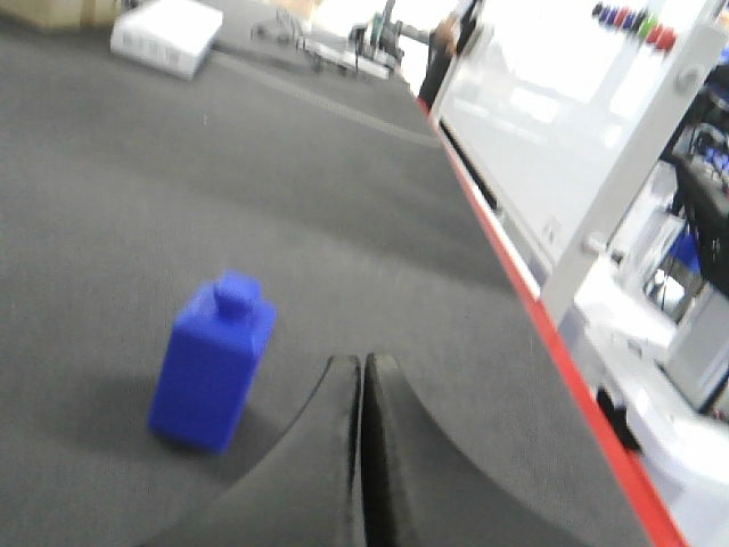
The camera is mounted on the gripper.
### Which object has the greater depth, the point at (465, 311) or the point at (163, 21)?
point at (163, 21)

### what is distance of the point at (461, 284) to the camera
Give it in centimeters. Roughly is fine. Number only.
65

### How far off is the point at (171, 48) from whoever took this picture? Give it in centimeters. Roughly is fine. Number only.
99

### Of the point at (441, 192) and the point at (691, 413), which has the smaller depth?
point at (441, 192)

### What's the length of the vector from the point at (163, 21) to the point at (461, 284)? Give it in centimeters. Roughly is fine. Number only.
84

### How much distance separates the camera from the point at (458, 115)? Give it in centimeters. Roughly is fine. Number only.
151

